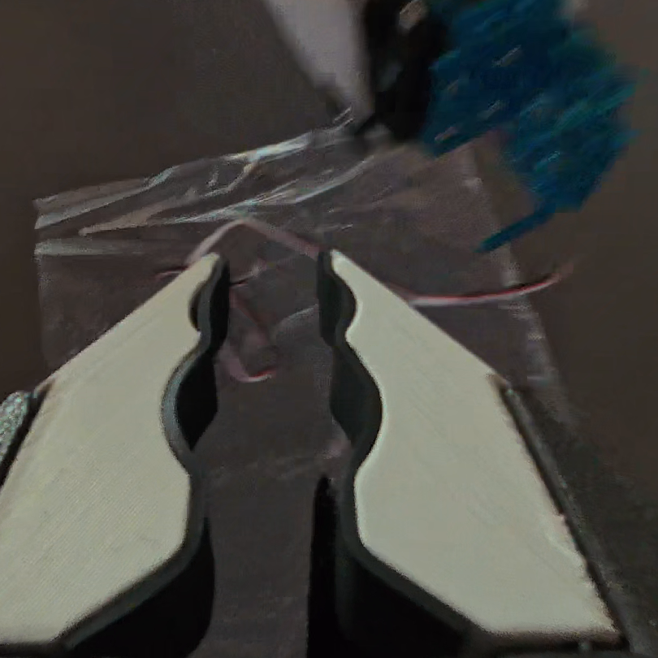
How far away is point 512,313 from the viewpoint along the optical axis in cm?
24.2

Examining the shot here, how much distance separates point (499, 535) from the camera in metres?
0.07

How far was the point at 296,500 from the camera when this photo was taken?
21.8cm

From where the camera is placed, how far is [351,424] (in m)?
0.11

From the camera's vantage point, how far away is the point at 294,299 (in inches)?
9.68

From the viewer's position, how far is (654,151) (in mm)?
267

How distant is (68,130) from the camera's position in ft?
0.91

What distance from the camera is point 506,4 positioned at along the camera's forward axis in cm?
14.3
